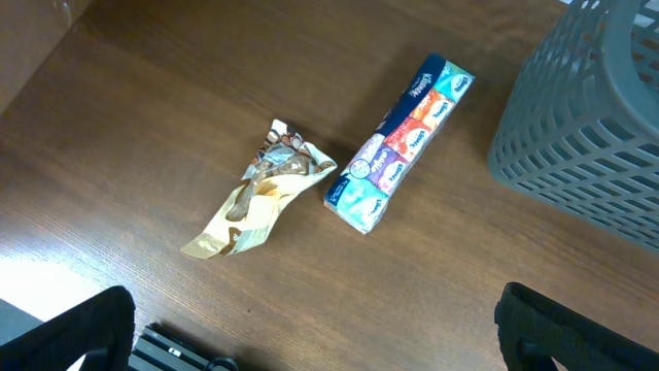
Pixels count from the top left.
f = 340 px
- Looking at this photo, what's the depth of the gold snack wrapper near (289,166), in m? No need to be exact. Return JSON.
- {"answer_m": 0.43}
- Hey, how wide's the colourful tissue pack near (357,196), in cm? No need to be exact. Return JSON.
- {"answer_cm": 7}
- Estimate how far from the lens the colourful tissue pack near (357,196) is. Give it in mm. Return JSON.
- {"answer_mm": 419}
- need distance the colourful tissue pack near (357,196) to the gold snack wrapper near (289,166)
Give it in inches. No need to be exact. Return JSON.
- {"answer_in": 4}
